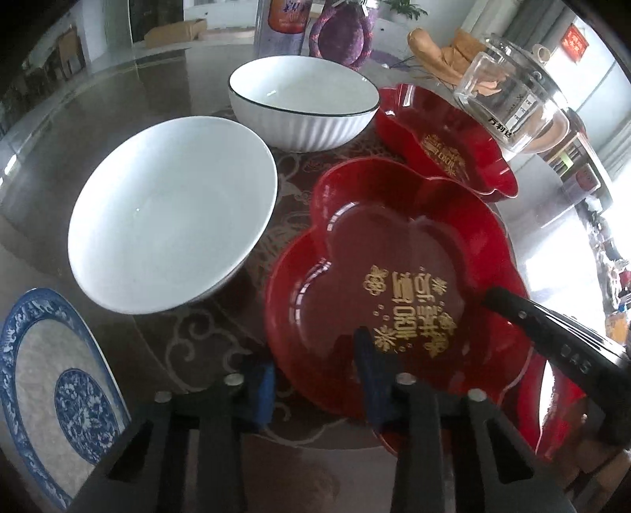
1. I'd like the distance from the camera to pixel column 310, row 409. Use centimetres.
12.1 centimetres
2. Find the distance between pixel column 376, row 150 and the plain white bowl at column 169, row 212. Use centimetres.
18.3 centimetres
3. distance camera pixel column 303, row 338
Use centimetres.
12.6 centimetres
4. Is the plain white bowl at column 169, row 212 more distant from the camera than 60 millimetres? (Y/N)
Y
